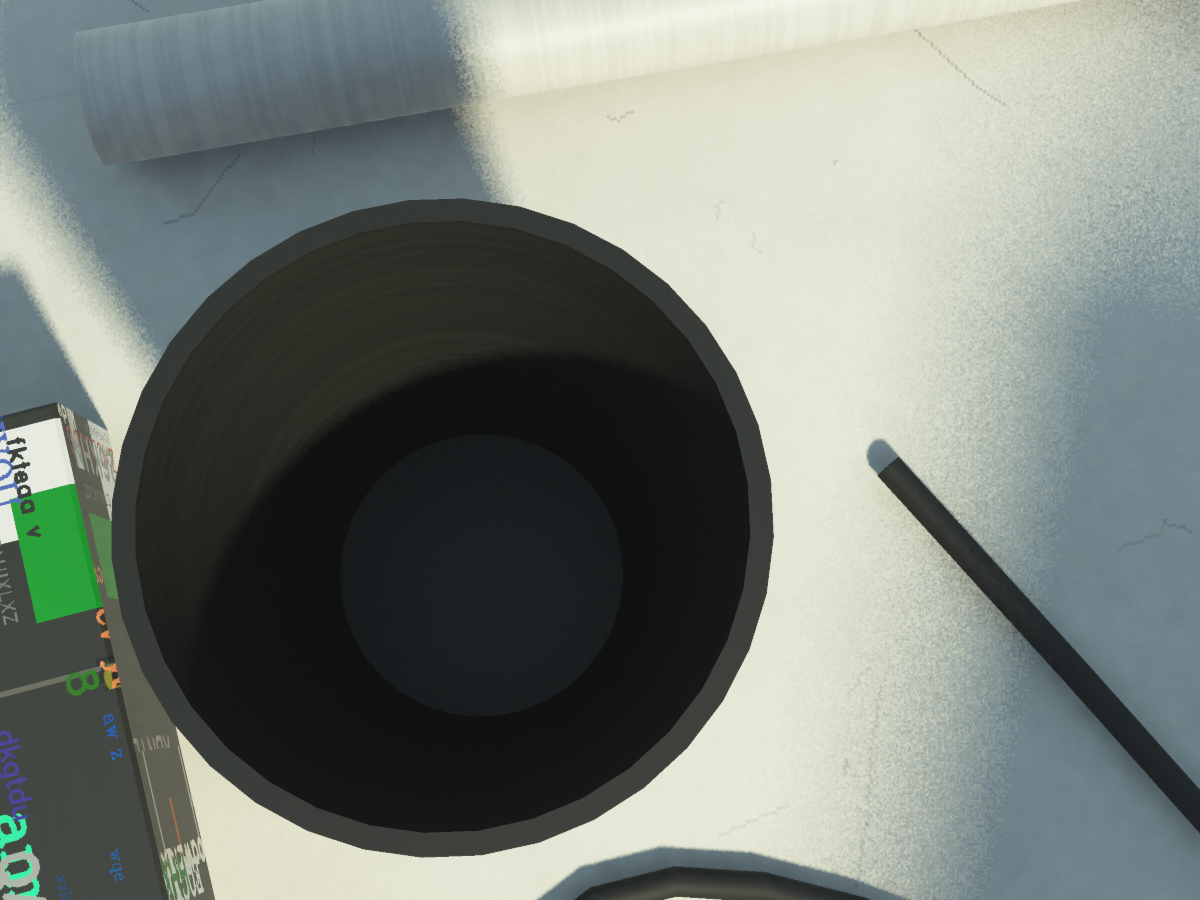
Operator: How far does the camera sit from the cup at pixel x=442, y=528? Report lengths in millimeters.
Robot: 323 millimeters
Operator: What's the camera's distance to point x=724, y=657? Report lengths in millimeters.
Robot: 217 millimeters
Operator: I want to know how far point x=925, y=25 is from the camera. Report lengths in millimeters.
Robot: 331 millimeters
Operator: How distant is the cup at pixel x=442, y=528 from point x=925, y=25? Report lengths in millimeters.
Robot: 132 millimeters
